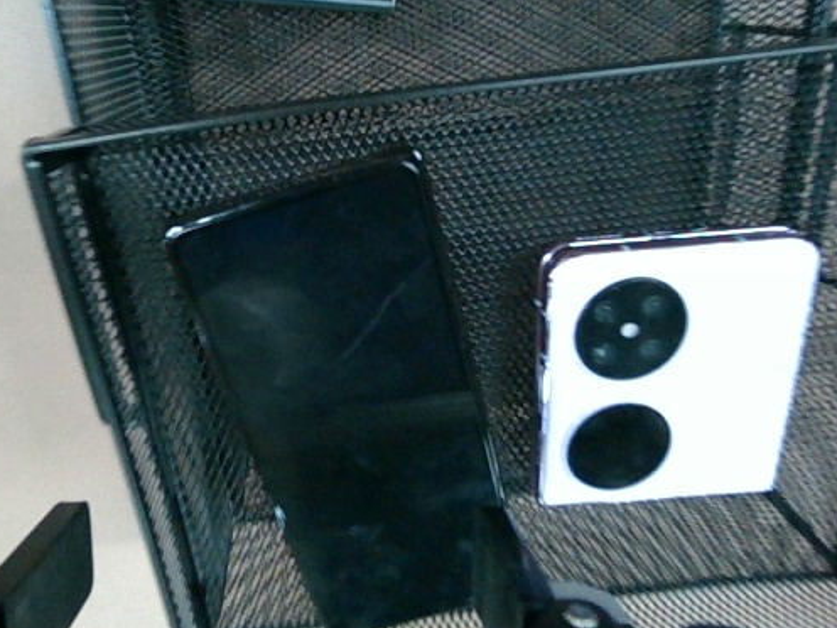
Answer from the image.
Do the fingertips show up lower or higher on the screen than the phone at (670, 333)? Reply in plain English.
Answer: In the image, the fingertips appear lower than the phone at (670, 333).
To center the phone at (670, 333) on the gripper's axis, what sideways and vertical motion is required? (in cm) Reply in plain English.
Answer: You'd move 10.7 centimetres right and 4.3 centimetres up.
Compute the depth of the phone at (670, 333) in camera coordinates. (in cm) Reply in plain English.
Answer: Close to 18.3 centimetres.
